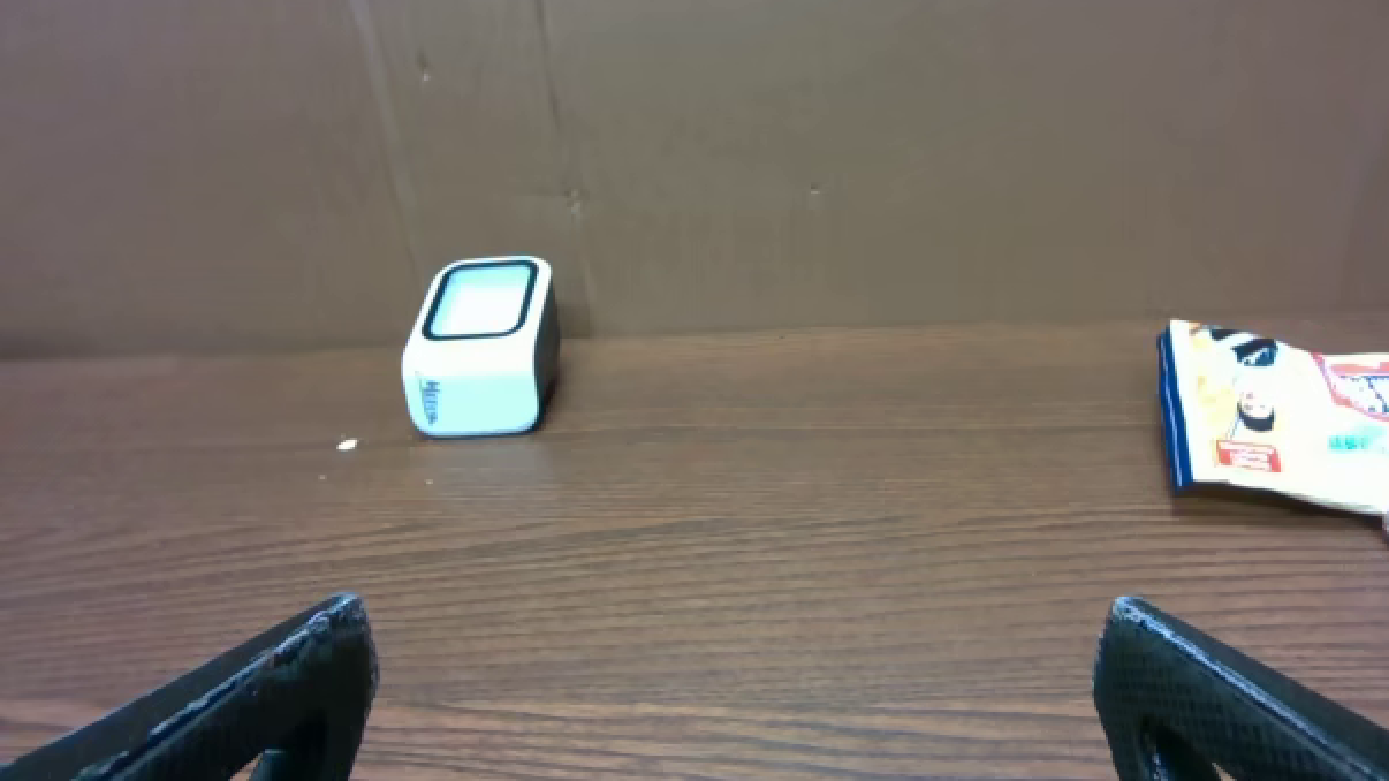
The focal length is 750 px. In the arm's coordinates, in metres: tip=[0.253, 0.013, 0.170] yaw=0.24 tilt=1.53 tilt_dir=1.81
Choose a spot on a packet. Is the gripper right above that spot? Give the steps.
Packet: at (1339, 431)
Spot straight below the gripper: below the image
Offset right in the image ≈ 0.298 m
Offset up in the image ≈ 0.253 m
Image right, in the arm's axes = (cos(yaw), sin(yaw)) = (cos(0.24), sin(0.24)) = (0.971, 0.238)
Image up, in the arm's axes = (-sin(yaw), cos(yaw)) = (-0.238, 0.971)
Move = offset right × image right + offset up × image up = 0.298 × (0.971, 0.238) + 0.253 × (-0.238, 0.971) = (0.229, 0.317) m
New position = tip + move = (0.253, 0.013) + (0.229, 0.317) = (0.482, 0.330) m
Length of the move = √(0.229² + 0.317²) = 0.391 m
Lined up (within 0.02 m)? 0.391 ≥ 0.02, so no
